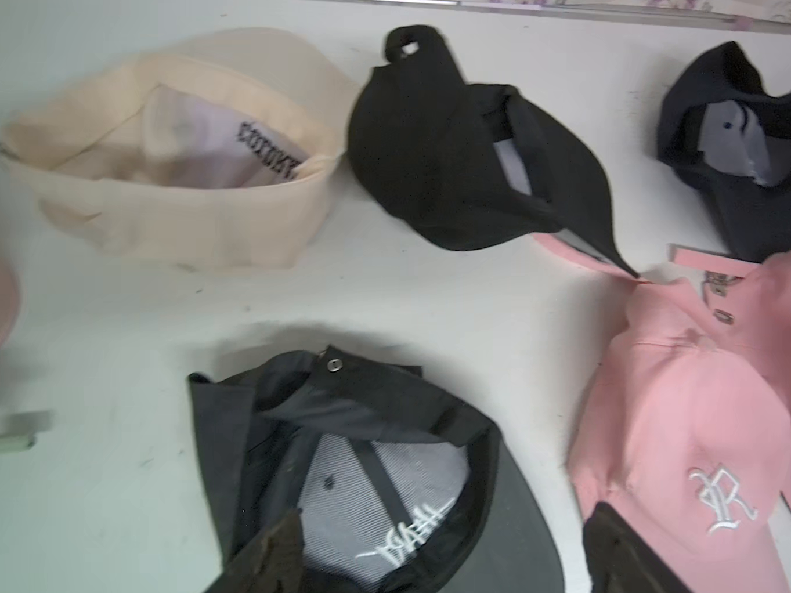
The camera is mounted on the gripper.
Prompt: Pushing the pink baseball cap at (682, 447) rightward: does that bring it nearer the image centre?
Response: no

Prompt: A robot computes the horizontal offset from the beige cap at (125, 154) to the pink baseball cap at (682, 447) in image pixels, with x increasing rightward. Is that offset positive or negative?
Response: positive

